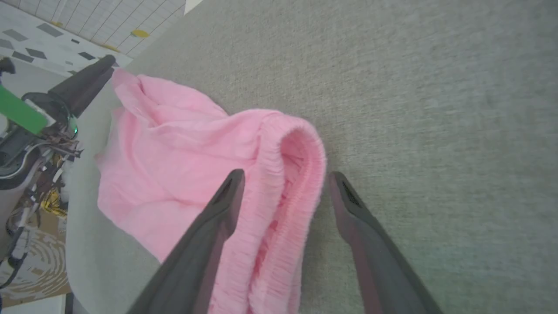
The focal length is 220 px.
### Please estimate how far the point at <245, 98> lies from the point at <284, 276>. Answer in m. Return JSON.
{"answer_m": 0.130}

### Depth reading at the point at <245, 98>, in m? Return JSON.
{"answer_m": 0.176}

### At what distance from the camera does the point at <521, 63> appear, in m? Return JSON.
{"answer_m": 0.086}

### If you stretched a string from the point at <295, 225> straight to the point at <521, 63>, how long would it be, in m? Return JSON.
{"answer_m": 0.124}

